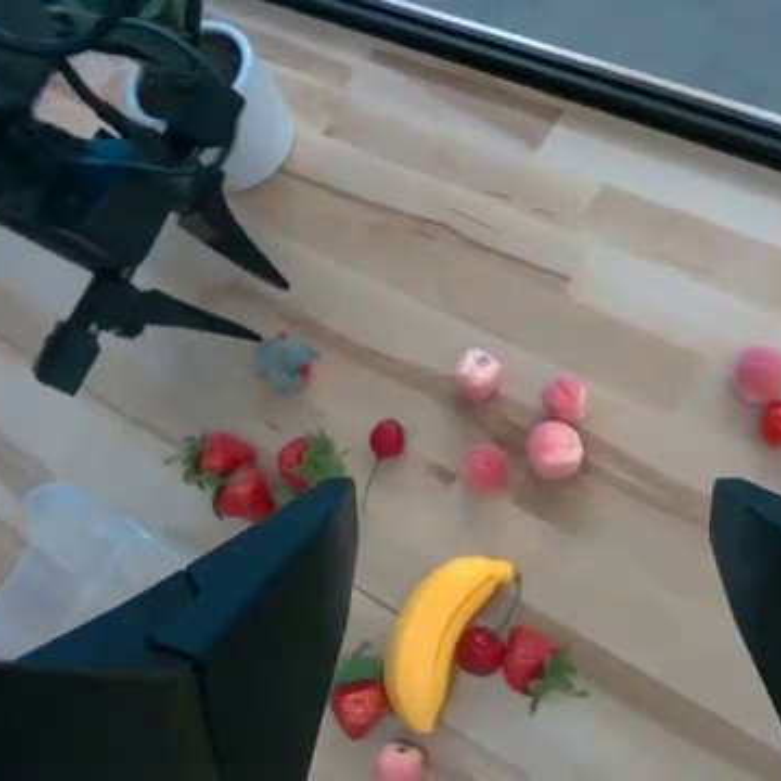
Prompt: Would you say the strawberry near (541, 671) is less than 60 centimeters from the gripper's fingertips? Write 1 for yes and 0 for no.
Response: 1

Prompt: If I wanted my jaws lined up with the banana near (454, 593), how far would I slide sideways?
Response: 3.0 centimeters left.

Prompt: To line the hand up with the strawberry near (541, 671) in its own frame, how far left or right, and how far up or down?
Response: 1.5 centimeters right, 20.0 centimeters down.

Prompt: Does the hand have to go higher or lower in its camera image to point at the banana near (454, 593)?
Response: Down.

